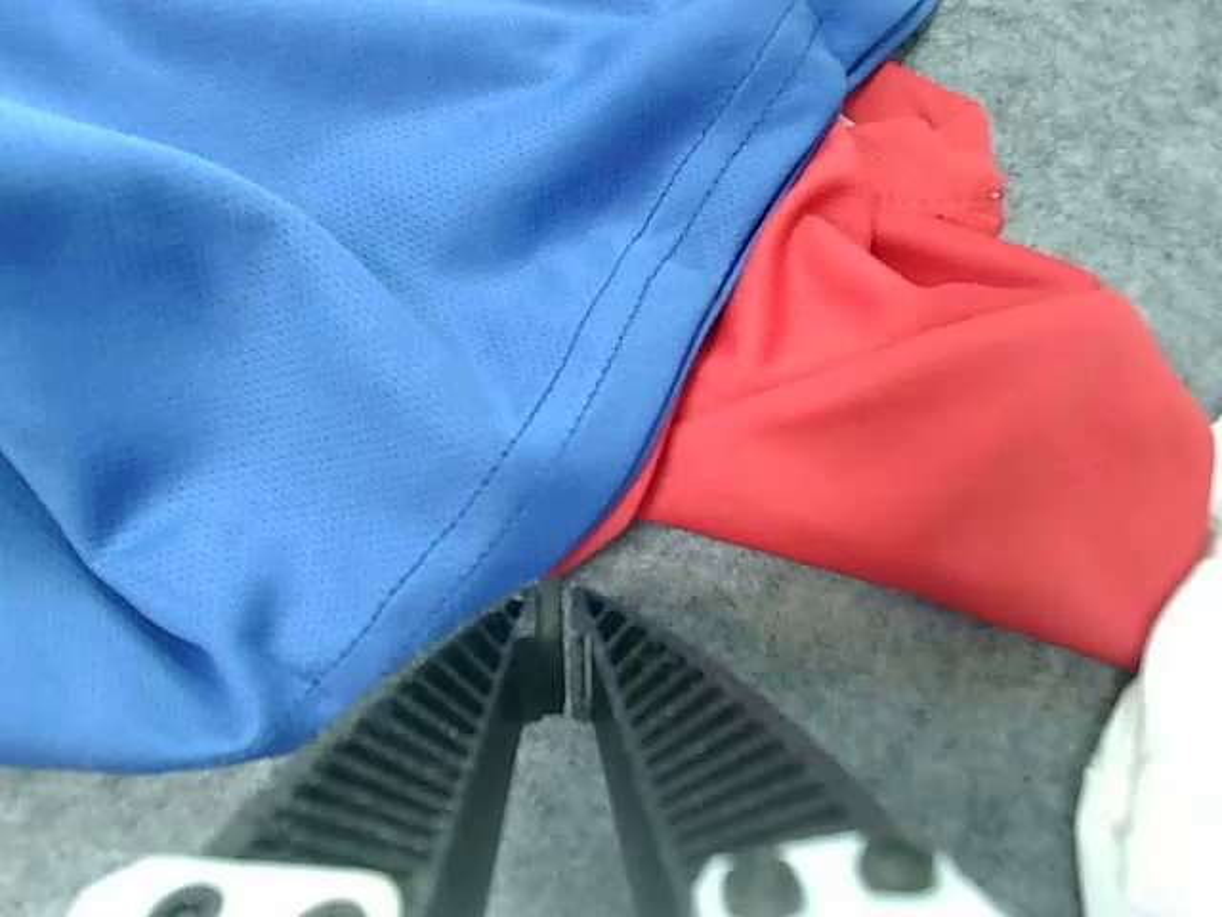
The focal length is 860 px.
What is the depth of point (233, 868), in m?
0.074
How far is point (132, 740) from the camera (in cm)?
12.4
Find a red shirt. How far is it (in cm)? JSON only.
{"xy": [915, 440], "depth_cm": 13.8}
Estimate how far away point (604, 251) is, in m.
0.151
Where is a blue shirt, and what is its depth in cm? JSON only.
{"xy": [344, 287], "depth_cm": 13.4}
